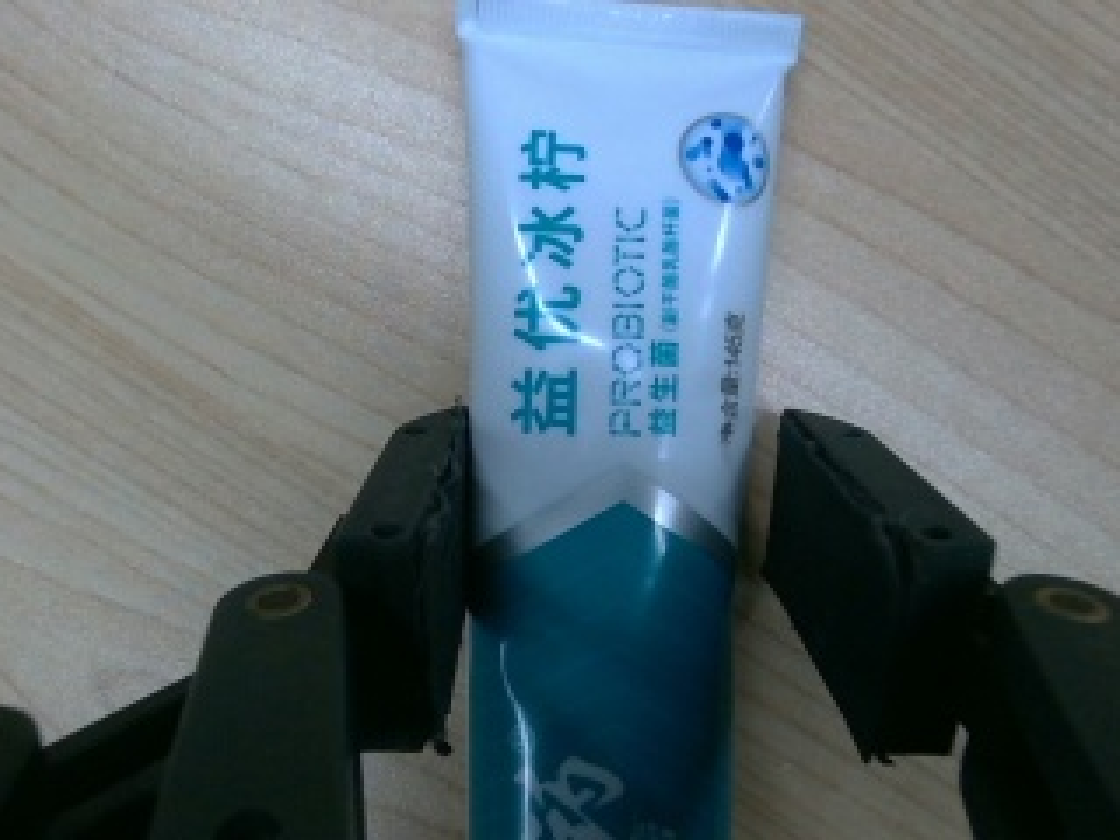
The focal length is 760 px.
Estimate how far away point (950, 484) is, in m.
0.110
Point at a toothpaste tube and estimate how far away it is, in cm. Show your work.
Position in the image: (624, 96)
Edge pixels: (474, 420), (750, 420)
Apparent size = 750 - 474 = 276 px
Actual size ≈ 3.1 cm
Distance from the camera = focal length * actual size / apparent size = 760 * 3.1 / 276 = 8.5 cm
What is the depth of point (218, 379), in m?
0.110
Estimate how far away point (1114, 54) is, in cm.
10.7
